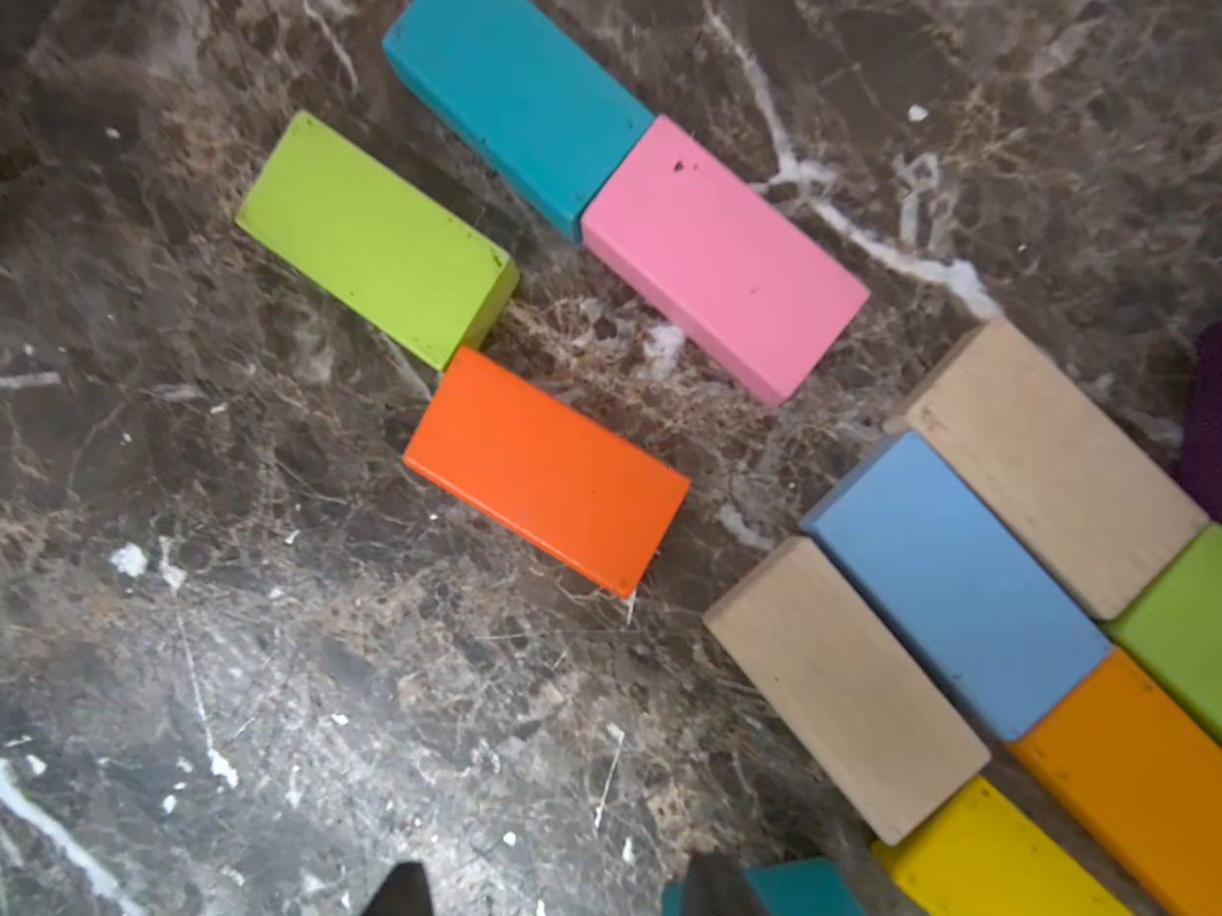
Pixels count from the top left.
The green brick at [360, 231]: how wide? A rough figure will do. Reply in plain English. Approximately 0.03 metres.
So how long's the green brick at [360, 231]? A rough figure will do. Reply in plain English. 0.06 metres, roughly.
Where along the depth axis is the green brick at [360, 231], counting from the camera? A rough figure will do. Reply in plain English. It's about 0.15 metres away.
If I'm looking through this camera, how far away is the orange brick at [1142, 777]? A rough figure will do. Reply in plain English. The orange brick at [1142, 777] sits about 0.14 metres away.
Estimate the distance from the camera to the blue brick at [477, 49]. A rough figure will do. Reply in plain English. About 0.15 metres from the camera.
